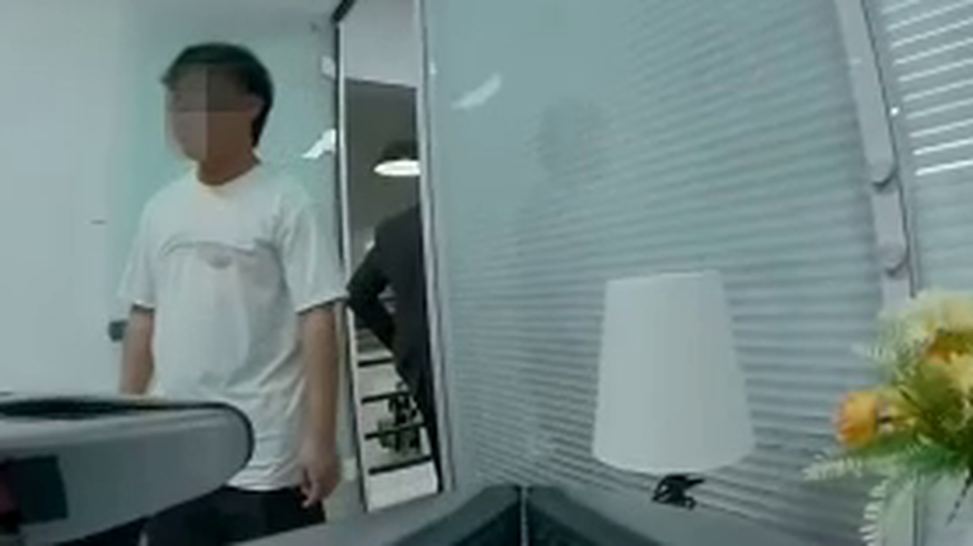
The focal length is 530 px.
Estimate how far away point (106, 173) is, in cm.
168.0
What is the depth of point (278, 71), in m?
2.143
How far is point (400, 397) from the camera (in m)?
2.595
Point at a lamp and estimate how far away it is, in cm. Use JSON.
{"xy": [666, 400], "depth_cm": 44.0}
